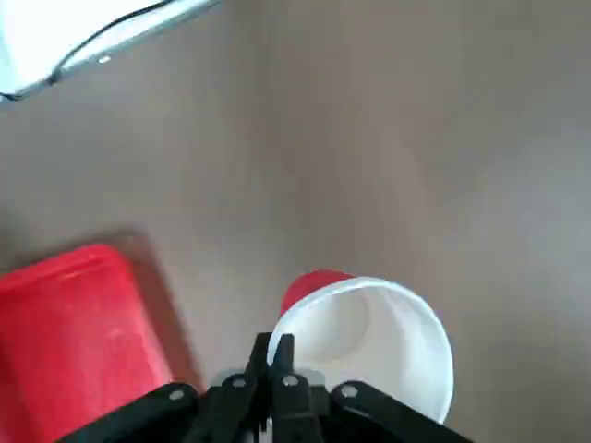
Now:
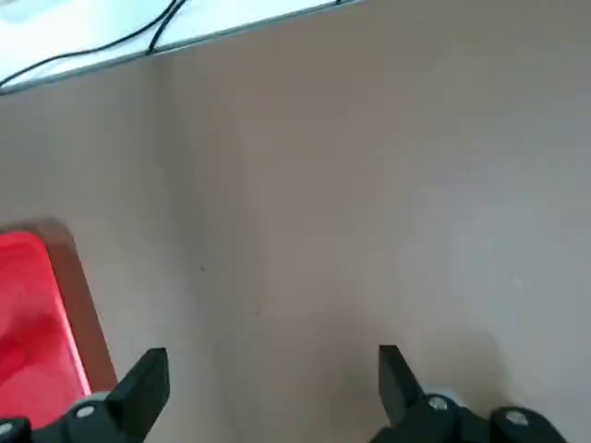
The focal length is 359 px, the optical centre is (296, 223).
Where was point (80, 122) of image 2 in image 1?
[149, 96]
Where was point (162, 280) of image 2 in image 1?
[270, 292]
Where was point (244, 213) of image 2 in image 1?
[375, 194]
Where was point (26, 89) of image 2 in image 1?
[83, 65]
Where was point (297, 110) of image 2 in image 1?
[446, 35]
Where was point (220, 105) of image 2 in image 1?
[330, 45]
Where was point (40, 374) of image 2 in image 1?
hidden
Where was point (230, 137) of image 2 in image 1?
[348, 89]
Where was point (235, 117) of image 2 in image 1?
[354, 59]
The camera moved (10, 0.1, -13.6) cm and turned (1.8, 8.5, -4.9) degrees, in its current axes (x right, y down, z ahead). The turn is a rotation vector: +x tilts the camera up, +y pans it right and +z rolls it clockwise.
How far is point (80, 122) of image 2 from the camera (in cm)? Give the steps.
In image 1: (149, 96)
Lens distortion: small
Corrected for the turn = (149, 96) rotated by (-1.8, -8.5, 4.9) degrees = (97, 85)
Disparity in y = 85 − 122 = -37 px
Pixels from centre = 85 − 223 = -138 px
Depth = (focal length × move down − pixels from centre × move ahead) ÷ disparity = (359 × 0.1 − (-138) × (-13.6)) ÷ (-37) = (35.9 − 1876.8) ÷ (-37) = -1840.9 ÷ (-37) = 49.8 cm
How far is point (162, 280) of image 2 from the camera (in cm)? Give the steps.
In image 1: (270, 292)
Lens distortion: small
Corrected for the turn = (270, 292) rotated by (-1.8, -8.5, 4.9) degrees = (209, 301)
Disparity in x = 209 − 162 = 47 px
Pixels from centre = 209 − 296 = -87 px
Depth = (focal length × move right − pixels from centre × move ahead) ÷ disparity = (359 × 10 − (-87) × (-13.6)) ÷ 47 = (3590 − 1183.2) ÷ 47 = 2406.8 ÷ 47 = 51.2 cm
